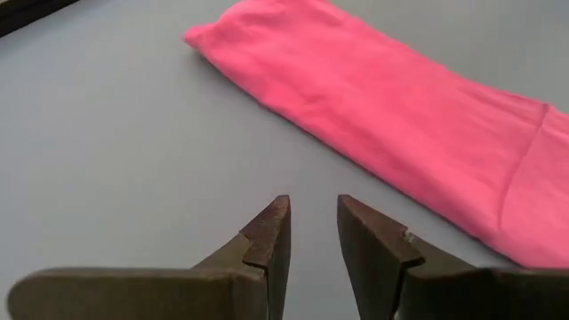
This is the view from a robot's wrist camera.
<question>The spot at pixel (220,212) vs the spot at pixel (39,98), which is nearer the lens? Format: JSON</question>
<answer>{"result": "spot at pixel (220,212)"}</answer>
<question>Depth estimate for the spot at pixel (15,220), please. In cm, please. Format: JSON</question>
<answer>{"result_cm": 14.3}</answer>
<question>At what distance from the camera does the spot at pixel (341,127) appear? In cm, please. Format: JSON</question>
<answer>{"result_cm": 18.7}</answer>
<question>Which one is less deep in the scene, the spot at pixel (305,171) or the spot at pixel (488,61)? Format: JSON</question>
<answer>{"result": "spot at pixel (305,171)"}</answer>
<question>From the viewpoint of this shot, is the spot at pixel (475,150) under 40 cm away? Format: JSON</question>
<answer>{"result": true}</answer>
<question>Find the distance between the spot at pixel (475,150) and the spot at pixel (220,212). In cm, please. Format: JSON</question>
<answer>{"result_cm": 16.6}</answer>
